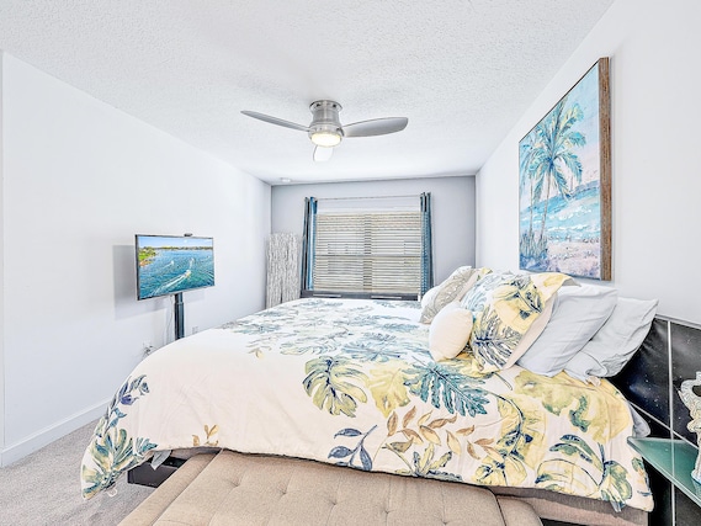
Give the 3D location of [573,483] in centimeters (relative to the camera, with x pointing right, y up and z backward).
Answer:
(81, -80, -127)

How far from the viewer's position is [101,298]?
2713 mm

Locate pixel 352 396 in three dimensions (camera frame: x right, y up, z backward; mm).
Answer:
(10, -552, -1437)

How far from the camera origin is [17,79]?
2131mm

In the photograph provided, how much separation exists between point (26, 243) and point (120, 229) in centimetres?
72

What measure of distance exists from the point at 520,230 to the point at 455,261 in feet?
7.65

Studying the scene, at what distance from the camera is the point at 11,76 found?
210 centimetres

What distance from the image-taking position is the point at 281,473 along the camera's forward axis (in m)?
1.36

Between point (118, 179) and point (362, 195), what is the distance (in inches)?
129

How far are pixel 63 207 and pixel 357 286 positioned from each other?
3746 millimetres

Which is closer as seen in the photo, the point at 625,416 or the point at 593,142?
the point at 625,416

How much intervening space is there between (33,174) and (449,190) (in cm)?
453

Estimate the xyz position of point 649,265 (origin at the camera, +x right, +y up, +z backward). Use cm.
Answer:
(118, -1, -138)

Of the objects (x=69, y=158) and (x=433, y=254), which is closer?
(x=69, y=158)

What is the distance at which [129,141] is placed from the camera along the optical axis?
2.97 meters

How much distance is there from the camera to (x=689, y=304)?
3.87 ft

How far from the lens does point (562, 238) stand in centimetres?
204

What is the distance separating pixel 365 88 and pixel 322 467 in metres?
2.30

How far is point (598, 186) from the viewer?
1668mm

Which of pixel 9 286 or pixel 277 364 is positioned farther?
pixel 9 286

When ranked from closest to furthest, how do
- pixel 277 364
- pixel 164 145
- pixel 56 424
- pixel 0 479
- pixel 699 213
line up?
pixel 699 213
pixel 277 364
pixel 0 479
pixel 56 424
pixel 164 145

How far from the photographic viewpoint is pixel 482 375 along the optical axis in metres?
1.45

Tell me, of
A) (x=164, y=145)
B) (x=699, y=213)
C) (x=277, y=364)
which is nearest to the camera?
(x=699, y=213)
